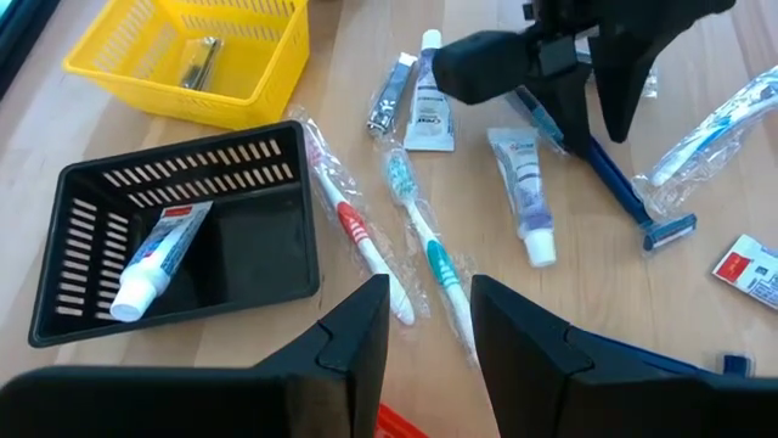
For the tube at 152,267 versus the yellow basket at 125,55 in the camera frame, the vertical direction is down.
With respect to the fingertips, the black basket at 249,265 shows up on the left side of the frame.
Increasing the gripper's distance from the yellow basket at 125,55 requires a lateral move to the right.
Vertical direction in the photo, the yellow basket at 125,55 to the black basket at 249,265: down.
